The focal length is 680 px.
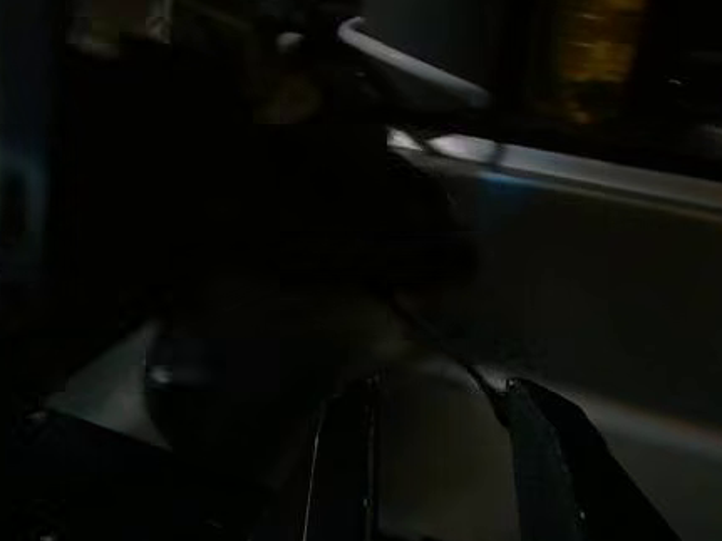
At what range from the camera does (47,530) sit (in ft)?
0.560

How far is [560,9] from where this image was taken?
0.515m

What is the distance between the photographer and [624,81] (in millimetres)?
516

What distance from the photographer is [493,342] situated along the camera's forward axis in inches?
21.95

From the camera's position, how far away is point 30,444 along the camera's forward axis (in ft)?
0.642

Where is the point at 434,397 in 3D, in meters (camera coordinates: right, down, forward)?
(0.060, 0.104, 0.549)

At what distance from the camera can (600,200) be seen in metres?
0.481

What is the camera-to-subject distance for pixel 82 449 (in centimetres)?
19.4

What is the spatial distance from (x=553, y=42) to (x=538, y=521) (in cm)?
50.8

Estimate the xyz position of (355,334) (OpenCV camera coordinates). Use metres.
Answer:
(-0.004, 0.050, 0.528)

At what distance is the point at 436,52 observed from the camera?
19.61 inches

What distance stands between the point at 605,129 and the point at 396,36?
0.562 feet

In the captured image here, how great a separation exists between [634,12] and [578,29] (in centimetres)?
4.1

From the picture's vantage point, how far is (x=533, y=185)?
0.496m

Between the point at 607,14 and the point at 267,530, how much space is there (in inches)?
20.20

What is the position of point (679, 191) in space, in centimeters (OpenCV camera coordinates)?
(22.2, -5.5, 46.5)

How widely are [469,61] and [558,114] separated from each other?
0.087 meters

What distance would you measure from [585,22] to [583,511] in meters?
0.505
